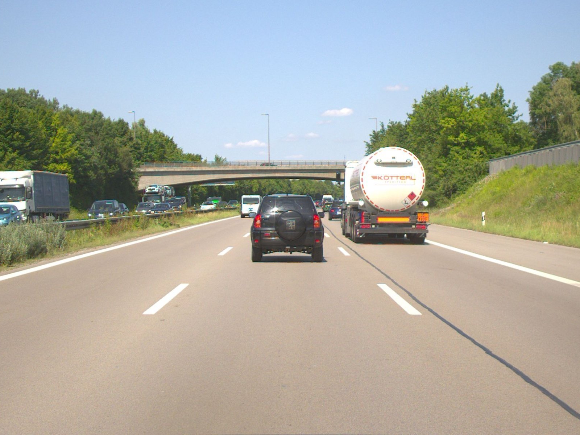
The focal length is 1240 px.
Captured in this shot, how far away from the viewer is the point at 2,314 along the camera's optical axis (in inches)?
643

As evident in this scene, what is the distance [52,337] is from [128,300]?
4987mm

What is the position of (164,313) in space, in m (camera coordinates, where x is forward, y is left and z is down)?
(16.57, 1.68, 1.28)

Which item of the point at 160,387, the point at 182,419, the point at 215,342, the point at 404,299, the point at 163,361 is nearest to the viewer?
the point at 182,419

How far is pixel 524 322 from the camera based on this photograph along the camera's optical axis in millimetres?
15629

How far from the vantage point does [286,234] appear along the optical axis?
28.5 meters

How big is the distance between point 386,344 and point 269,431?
210 inches

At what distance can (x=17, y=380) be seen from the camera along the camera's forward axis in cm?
1040

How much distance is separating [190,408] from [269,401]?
0.62 metres

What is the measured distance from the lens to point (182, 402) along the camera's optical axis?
30.4 feet

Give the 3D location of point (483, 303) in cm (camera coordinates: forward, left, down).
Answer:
(1837, -286, 127)

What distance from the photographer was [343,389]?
390 inches

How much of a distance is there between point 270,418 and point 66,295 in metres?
11.2

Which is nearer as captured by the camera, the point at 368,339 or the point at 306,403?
the point at 306,403

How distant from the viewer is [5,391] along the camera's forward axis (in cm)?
988

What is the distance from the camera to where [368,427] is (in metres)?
8.22

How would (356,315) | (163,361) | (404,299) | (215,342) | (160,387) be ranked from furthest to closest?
(404,299)
(356,315)
(215,342)
(163,361)
(160,387)

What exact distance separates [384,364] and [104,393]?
299cm

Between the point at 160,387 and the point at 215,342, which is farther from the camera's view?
the point at 215,342

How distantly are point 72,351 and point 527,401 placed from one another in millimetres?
4952

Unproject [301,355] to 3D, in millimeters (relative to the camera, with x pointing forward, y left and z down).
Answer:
(12213, -108, 1343)

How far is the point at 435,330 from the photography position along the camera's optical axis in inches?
576

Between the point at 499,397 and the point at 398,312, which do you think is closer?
the point at 499,397
